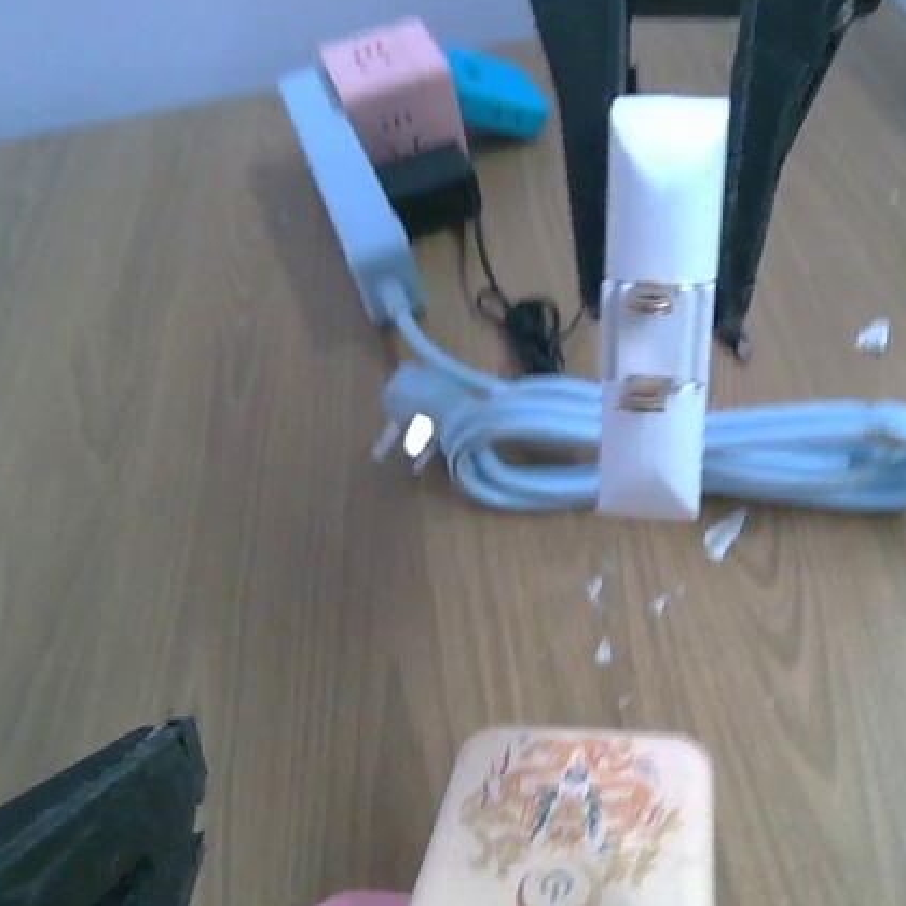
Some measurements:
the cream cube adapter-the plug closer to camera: The plug
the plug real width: 1.6 centimeters
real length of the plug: 6.1 centimeters
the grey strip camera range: 39.7 centimeters
